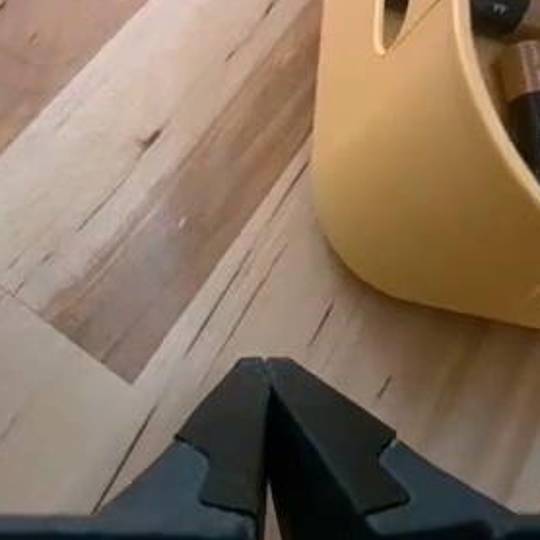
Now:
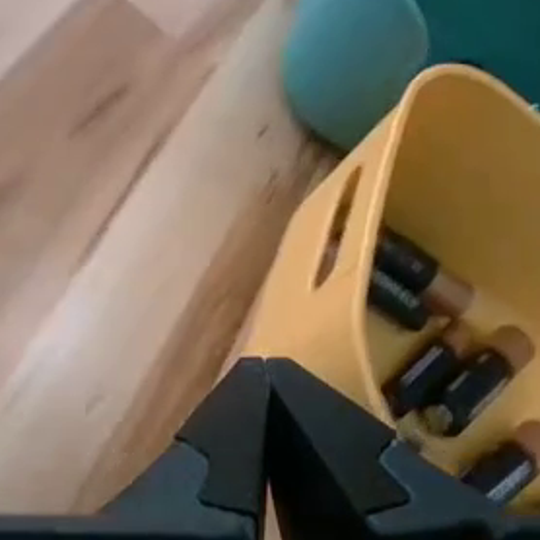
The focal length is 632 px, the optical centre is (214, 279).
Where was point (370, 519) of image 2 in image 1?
on the gripper
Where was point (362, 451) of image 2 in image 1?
on the gripper
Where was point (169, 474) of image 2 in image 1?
on the gripper
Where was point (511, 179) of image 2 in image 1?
out of view
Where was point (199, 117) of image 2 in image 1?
out of view
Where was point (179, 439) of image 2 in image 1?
on the gripper
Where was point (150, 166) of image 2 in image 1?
out of view
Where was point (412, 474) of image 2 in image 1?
on the gripper
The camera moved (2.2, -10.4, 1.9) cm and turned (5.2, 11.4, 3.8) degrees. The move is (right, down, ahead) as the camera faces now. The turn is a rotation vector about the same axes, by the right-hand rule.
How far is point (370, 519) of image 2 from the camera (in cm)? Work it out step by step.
Match in image 1: it moves with the camera, so can't triangulate
Depth: about 5.8 cm
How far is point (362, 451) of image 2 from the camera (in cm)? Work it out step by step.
Match in image 1: it moves with the camera, so can't triangulate
Depth: about 7.1 cm
